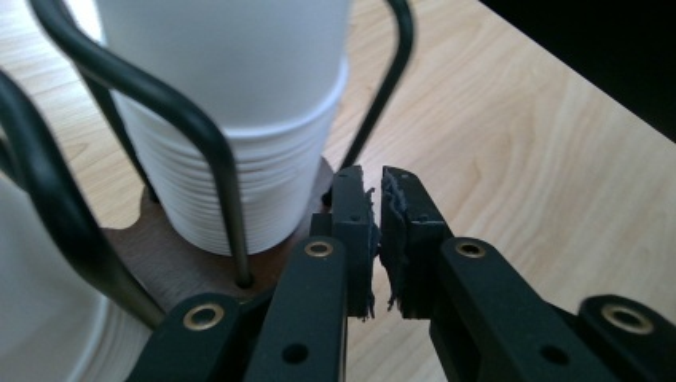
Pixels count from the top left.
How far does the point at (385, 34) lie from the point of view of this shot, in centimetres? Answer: Close to 31.6 centimetres.
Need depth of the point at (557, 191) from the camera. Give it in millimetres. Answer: About 263 millimetres from the camera.
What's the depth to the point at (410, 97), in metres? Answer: Looks like 0.280 metres.
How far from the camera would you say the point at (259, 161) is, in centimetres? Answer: It's about 10.9 centimetres away.
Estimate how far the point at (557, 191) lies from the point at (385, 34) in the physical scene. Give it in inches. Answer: They're about 7.8 inches apart.
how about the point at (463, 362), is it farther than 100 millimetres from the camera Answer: No
